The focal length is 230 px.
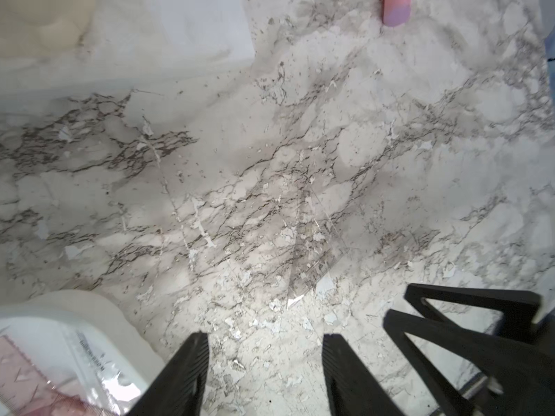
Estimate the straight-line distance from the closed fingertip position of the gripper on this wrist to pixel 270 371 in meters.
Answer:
0.164

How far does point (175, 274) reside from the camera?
192 millimetres

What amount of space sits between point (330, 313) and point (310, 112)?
19.9 centimetres

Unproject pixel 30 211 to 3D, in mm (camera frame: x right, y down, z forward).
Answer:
(-175, 2, 154)

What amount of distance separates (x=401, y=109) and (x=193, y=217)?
10.46 inches

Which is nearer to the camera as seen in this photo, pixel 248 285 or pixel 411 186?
pixel 248 285

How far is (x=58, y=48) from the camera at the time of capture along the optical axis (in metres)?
0.147

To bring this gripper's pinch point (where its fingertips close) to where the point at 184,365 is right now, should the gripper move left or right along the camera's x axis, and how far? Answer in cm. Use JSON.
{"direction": "left", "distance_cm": 2.4}

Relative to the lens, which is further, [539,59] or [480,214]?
[539,59]

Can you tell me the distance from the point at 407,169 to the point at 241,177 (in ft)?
0.681

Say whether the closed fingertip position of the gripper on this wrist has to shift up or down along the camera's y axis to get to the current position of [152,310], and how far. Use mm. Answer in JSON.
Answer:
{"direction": "down", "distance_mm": 27}

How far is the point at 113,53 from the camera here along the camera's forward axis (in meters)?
0.161

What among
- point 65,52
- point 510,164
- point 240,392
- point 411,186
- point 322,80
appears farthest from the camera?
point 510,164

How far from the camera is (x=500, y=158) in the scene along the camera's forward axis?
364 millimetres

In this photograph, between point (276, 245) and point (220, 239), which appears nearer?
point (220, 239)

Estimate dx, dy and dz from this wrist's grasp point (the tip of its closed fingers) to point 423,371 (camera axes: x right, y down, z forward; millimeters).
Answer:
(91, 39, 47)

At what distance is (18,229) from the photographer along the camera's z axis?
15.2 cm

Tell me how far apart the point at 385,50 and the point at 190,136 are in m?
0.242

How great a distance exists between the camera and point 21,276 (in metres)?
0.152

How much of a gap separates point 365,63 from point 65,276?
1.108 feet

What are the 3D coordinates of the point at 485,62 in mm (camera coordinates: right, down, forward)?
(290, -191, 348)

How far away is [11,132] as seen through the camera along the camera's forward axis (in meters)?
0.151

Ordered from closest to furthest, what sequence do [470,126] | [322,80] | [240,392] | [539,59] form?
[240,392] → [322,80] → [470,126] → [539,59]

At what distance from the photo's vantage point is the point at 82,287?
16.6 centimetres

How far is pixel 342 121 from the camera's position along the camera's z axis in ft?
0.841

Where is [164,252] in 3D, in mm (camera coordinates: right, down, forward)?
(-94, 35, 189)

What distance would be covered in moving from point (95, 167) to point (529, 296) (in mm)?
322
